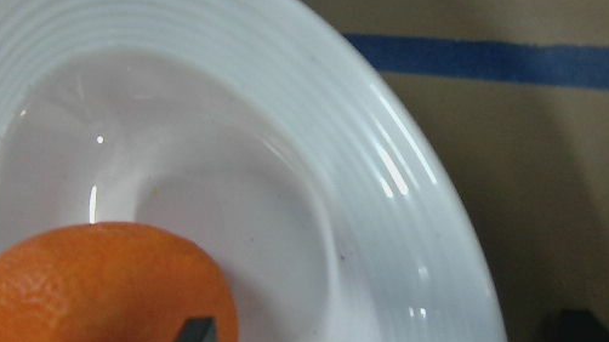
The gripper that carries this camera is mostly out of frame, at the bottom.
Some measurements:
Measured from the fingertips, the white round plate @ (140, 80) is 10.4 cm away.
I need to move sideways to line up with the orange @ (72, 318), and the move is 7.8 cm left.
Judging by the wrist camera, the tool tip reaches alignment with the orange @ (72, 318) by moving up.
